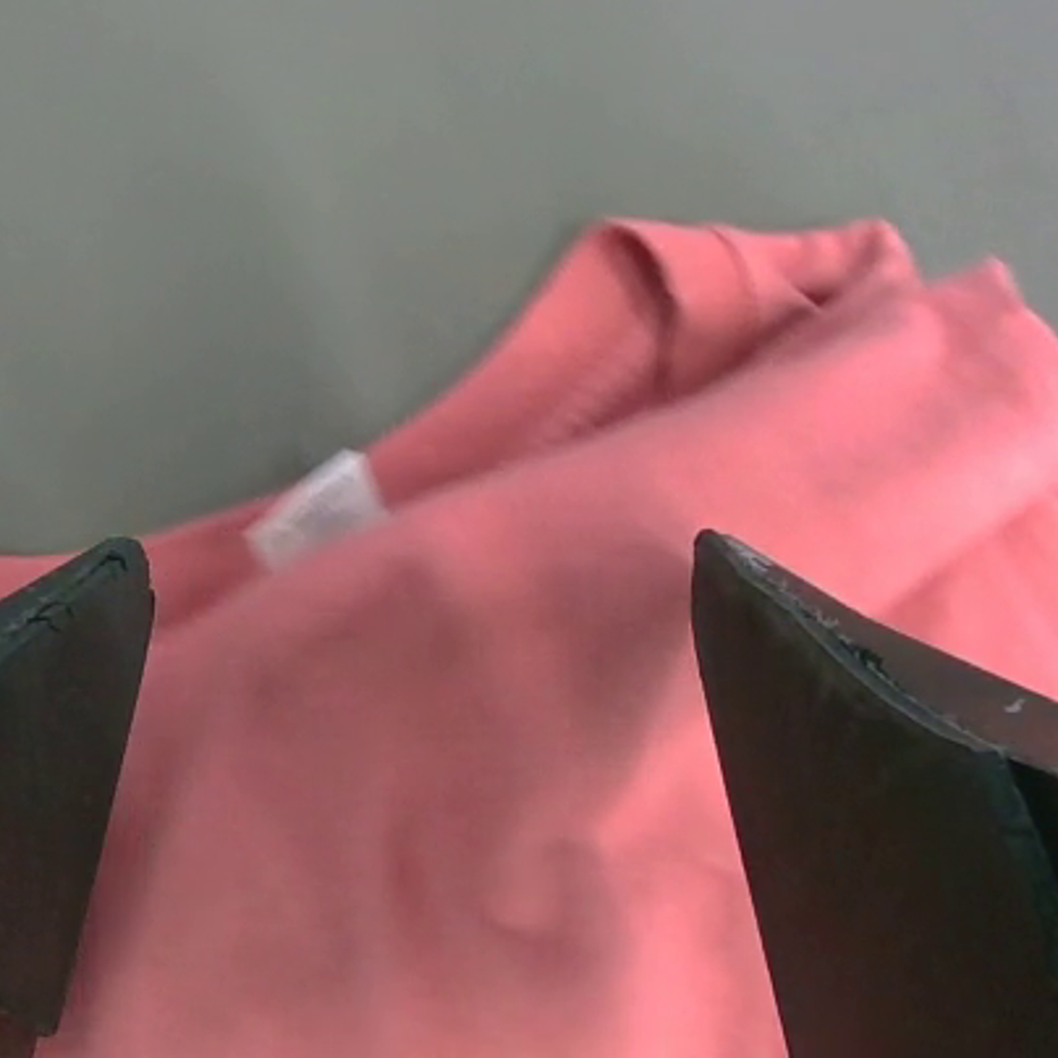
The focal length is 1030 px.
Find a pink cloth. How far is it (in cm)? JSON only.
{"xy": [422, 823], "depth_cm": 15.2}
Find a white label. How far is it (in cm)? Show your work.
Pixel: (333, 501)
Edge pixels: (250, 541), (372, 480)
Apparent size = sqrt((372 - 250)**2 + (541 - 480)**2) = 136 px
Actual size ~ 2.5 cm
Distance from the camera = focal length * actual size / apparent size = 1030 * 2.5 / 136 = 18.9 cm
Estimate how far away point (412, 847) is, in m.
0.152
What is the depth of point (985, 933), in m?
0.070
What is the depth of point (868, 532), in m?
0.175
